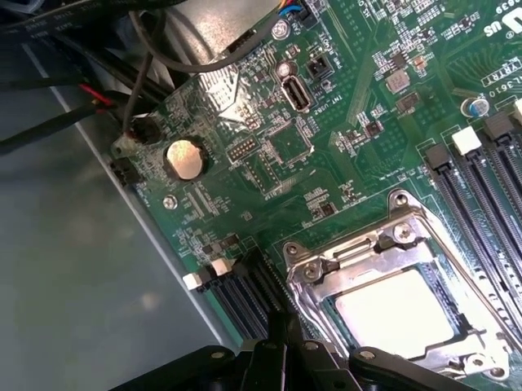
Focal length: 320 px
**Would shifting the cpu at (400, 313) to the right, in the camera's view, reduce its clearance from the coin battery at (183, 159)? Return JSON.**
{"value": "no"}

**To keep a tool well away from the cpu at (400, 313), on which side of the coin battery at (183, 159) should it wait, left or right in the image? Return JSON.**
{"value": "left"}

